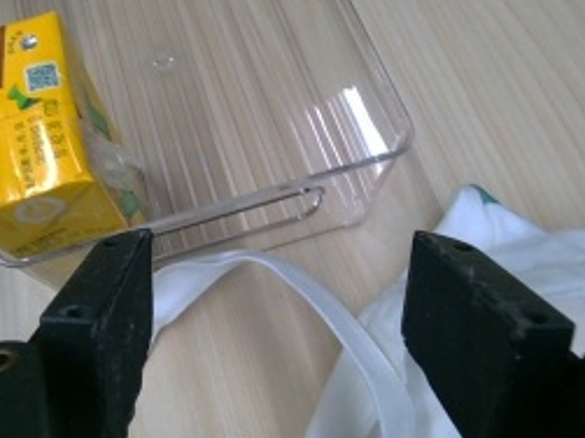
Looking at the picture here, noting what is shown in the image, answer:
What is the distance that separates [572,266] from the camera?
192mm

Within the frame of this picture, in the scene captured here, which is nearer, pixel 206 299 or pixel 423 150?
pixel 206 299

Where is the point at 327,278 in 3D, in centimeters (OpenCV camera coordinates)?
(1.6, 2.8, 24.4)

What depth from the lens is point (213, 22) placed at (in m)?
0.297

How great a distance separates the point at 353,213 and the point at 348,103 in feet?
0.210

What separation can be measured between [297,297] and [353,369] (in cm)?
5.2

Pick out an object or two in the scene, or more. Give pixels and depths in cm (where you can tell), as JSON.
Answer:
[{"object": "carton", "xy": [26, 145], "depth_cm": 13.6}, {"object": "strap", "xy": [297, 287]}]

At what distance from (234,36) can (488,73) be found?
143 millimetres

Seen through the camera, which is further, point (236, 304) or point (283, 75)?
point (283, 75)

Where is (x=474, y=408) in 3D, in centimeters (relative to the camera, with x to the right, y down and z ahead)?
(2.7, 2.9, 8.0)

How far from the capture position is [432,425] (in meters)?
0.205

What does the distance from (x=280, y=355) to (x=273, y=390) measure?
16mm

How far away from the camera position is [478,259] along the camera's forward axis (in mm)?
91

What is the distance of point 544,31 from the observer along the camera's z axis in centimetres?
30.5

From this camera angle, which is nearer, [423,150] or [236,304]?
[236,304]

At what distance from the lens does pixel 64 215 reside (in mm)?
146

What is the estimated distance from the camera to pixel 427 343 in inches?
3.75

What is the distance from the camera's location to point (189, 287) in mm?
221
